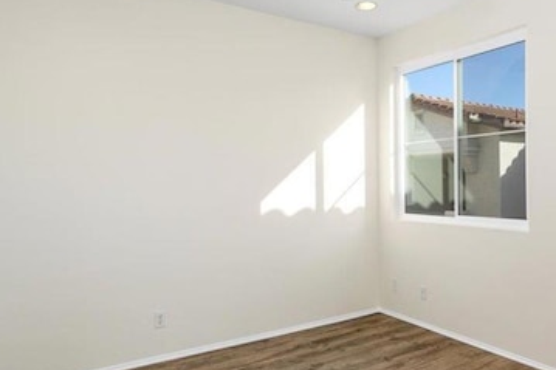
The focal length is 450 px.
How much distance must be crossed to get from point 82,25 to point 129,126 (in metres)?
0.69

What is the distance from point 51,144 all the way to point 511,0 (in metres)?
3.22

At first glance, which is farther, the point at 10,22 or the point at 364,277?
the point at 364,277

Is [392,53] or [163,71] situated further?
[392,53]

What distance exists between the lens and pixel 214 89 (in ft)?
11.8

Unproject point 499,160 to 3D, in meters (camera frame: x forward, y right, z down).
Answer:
(3.27, 1.71, -0.19)

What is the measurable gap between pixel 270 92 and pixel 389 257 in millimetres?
1888

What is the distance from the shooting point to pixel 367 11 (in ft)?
12.0

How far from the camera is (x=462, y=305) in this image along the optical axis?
3.43 metres

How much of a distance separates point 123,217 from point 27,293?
0.69m

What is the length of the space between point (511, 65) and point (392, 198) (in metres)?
1.59

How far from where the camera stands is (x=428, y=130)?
13.1 ft

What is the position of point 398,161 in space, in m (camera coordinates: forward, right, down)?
(4.23, 1.17, -0.22)

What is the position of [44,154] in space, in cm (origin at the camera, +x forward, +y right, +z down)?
(309, -142, -19)

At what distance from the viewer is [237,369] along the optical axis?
3.18 metres

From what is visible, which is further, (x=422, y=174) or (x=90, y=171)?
(x=422, y=174)

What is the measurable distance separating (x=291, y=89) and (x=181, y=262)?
65.4 inches

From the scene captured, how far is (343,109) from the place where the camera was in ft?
13.6

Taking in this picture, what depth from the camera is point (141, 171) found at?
3342 millimetres

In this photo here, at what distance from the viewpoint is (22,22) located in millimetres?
3031

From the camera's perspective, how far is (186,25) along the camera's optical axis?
3.48m
